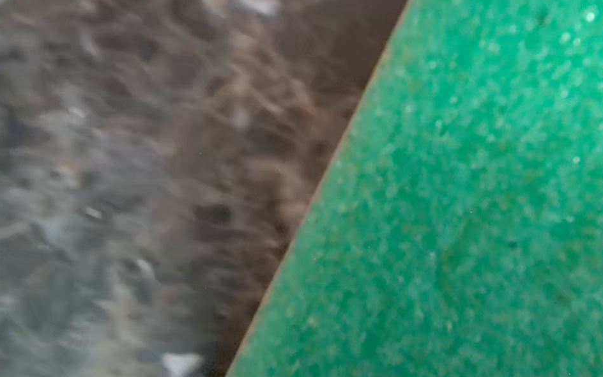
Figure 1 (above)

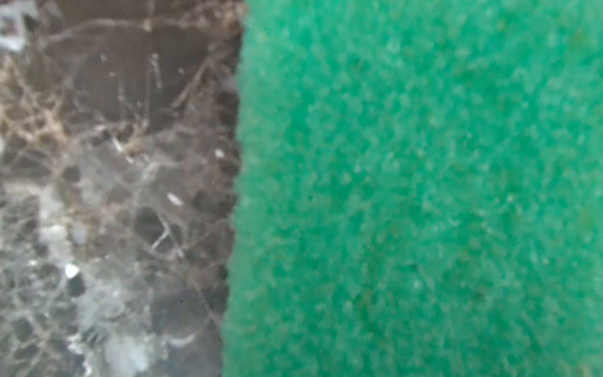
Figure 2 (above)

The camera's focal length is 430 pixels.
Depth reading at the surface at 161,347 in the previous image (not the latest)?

About 10.3 cm.

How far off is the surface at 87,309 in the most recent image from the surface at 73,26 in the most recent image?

About 5.7 cm.

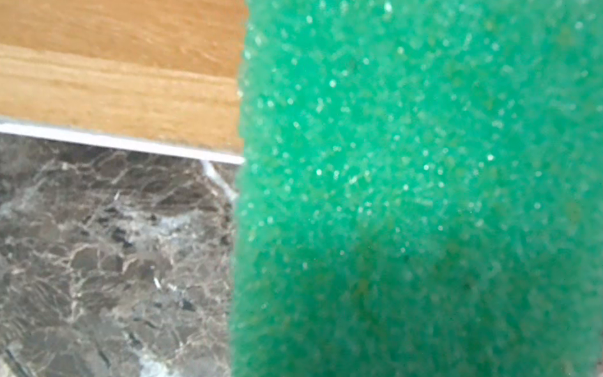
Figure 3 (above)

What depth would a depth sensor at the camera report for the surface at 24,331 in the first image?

About 10.8 cm.

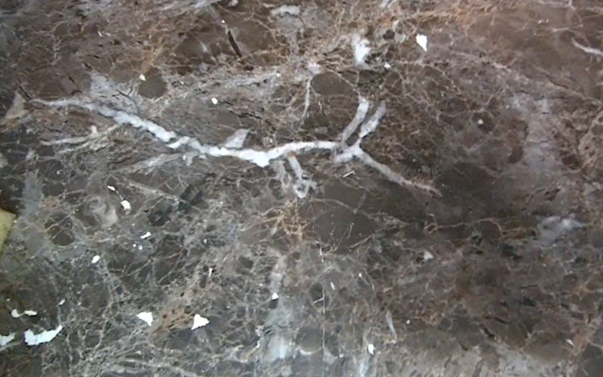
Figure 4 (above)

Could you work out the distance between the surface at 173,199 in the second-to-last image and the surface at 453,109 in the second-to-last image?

About 12.4 cm.

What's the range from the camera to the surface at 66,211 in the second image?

About 10.5 cm.

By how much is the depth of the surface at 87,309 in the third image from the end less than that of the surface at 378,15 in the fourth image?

10.6 cm.

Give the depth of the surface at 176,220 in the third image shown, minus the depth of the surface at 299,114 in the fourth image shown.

-5.6 cm.

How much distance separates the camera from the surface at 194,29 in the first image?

About 8.6 cm.

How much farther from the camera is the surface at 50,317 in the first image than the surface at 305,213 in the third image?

3.8 cm.

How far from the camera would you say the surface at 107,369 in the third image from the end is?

About 10.9 cm.

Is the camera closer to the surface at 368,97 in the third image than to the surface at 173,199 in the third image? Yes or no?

Yes.

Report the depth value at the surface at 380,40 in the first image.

About 8.0 cm.

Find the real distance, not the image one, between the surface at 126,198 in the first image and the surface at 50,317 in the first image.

About 3.1 cm.

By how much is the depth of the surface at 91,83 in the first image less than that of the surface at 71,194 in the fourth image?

16.7 cm.

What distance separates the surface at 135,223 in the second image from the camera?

About 10.2 cm.

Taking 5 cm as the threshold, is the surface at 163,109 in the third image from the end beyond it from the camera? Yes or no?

Yes.

